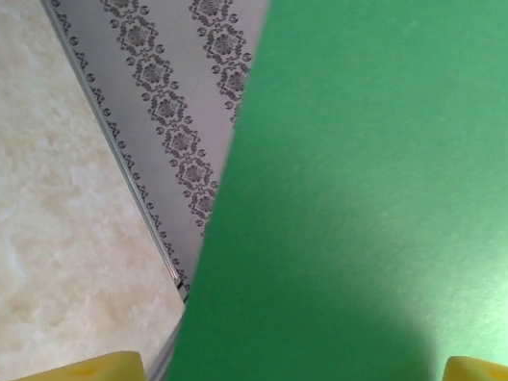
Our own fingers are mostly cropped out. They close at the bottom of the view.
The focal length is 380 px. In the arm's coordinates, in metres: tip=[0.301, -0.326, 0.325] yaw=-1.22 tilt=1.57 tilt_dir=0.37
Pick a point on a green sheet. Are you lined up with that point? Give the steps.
Green sheet: at (409, 135)
Where the gripper would land if lowered vertically: (294, 372)
Error right in the image ≈ -0.044 m, after correcting for the viewing angle (in raw pixels, the point is right of the landing spot)
Error up in the image ≈ 0.017 m
Image right, in the arm's axes = (cos(yaw), sin(yaw)) = (cos(-1.22), sin(-1.22)) = (0.344, -0.939)
Image up, in the arm's axes = (-sin(yaw), cos(yaw)) = (0.939, 0.344)
Move = error right × image right + error up × image up = -0.044 × (0.344, -0.939) + 0.017 × (0.939, 0.344) = (0.001, 0.047) m
Target = tip + move = (0.301, -0.326) + (0.001, 0.047) = (0.302, -0.279) m
Distance to move = √(0.001² + 0.047²) = 0.047 m
Lined up (within 0.02 m)? 0.047 ≥ 0.02, so no
